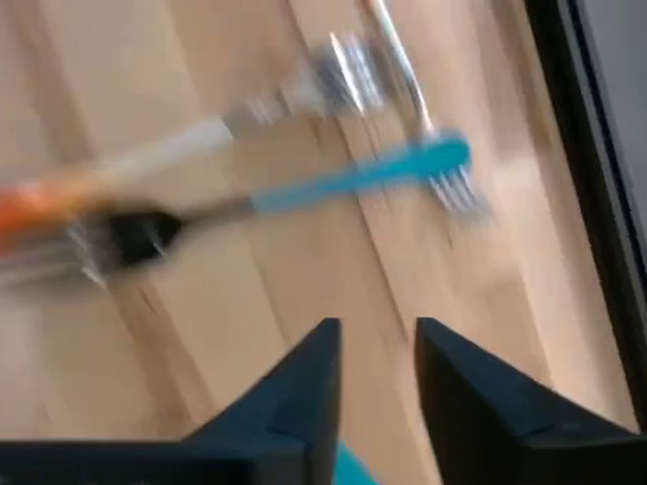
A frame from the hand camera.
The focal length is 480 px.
Relative to the jaws, the side-to-side position of the thin teal handle seen at (409, 166) is 2.0 cm right.
The remaining forward travel before the fingers are even with the thin teal handle seen at (409, 166) is 12.7 cm.
In the camera picture, the jaws need to travel toward the thin teal handle seen at (409, 166) by going up.
